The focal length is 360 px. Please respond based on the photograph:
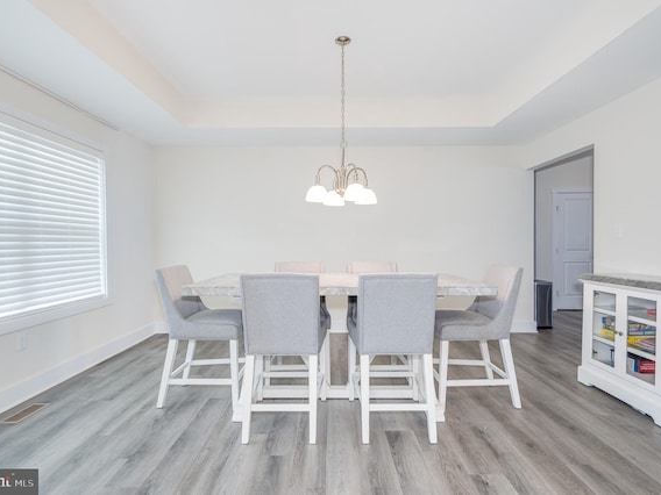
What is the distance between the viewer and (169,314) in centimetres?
238

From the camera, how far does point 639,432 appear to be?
206 centimetres

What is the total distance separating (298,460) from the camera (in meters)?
1.82

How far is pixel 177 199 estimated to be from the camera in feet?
14.4

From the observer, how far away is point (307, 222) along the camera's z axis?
4398 mm

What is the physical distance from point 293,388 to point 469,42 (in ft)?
9.06

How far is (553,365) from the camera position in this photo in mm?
3215

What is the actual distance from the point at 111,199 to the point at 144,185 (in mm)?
664

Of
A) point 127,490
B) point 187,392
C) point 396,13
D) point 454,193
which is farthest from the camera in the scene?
point 454,193

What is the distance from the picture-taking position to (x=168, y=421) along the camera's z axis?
87.8 inches

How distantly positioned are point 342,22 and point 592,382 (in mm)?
3132

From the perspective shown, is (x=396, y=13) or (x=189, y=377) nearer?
(x=396, y=13)

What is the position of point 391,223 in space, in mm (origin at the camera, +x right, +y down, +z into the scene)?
(742, -290, 4391)

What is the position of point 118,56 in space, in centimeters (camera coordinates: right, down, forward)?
(-145, -130, 246)

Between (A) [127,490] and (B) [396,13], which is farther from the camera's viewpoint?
(B) [396,13]

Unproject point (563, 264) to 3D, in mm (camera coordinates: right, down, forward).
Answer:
(3664, 265, 5672)

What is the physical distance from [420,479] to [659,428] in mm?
1565

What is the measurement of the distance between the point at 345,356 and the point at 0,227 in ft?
9.35

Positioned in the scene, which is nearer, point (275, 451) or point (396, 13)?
point (275, 451)

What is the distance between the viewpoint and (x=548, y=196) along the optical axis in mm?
5610

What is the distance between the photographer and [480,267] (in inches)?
174

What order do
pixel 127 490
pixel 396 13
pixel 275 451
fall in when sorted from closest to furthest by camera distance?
pixel 127 490 → pixel 275 451 → pixel 396 13

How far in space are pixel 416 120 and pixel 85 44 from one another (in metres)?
2.73
